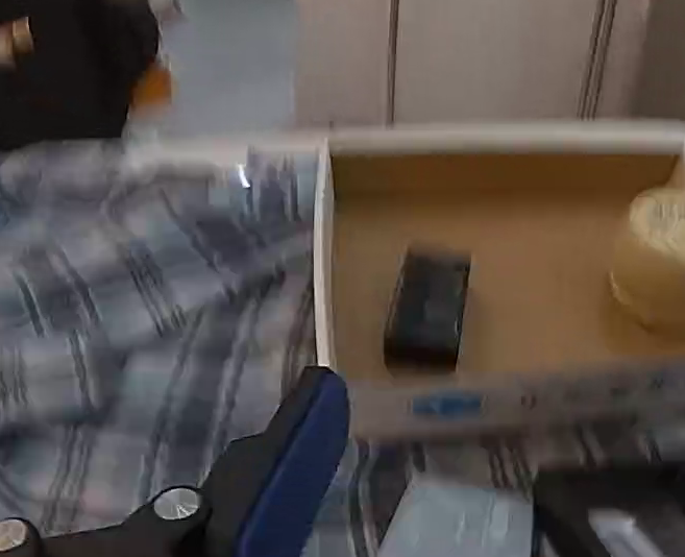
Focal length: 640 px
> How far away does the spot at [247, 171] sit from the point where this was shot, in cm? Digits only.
43.3
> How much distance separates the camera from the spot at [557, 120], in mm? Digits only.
1685
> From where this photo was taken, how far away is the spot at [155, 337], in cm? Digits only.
32.3
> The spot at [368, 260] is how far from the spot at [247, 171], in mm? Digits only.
127
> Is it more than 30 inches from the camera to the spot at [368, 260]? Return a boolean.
false
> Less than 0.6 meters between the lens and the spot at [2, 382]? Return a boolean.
true
